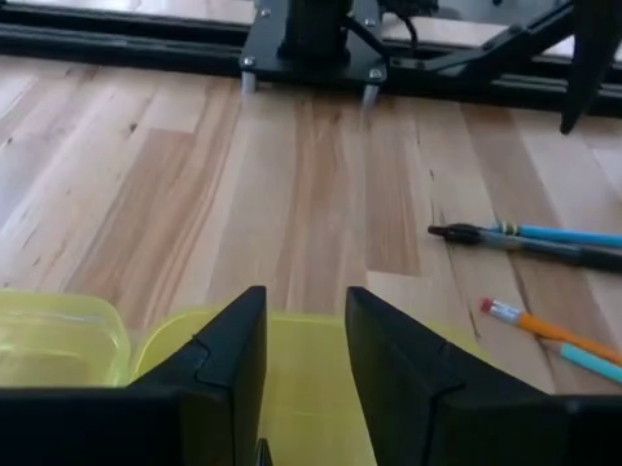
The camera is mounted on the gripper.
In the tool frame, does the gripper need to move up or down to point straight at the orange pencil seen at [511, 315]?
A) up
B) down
B)
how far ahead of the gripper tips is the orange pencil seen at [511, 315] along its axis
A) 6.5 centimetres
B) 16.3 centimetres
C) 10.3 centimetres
C)
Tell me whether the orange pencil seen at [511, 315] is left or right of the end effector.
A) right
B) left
A)
